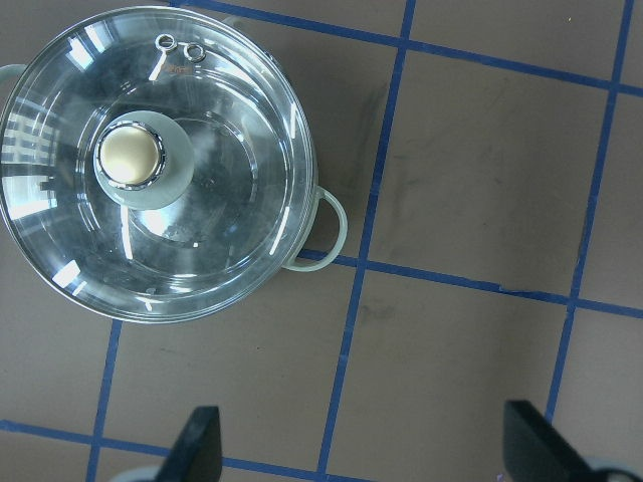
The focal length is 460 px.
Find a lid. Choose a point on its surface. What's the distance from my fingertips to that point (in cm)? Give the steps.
Where the fingertips would meet: pixel (359, 412), depth ≈ 16.0 cm
Lid: pixel (202, 222), depth ≈ 44.0 cm
Ahead = object depth - fingertip depth = 44.0 - 16.0 = 28.0 cm
Right of the fingertips ≈ -12.9 cm
Down from the fingertips ≈ -7.5 cm
Straight-line distance = √(ahead² + right² + down²) = √(28.0² + (-12.9)² + (-7.5)²) = 31.7 cm
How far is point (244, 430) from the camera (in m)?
0.500
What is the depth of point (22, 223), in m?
0.356
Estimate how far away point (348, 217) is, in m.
0.495
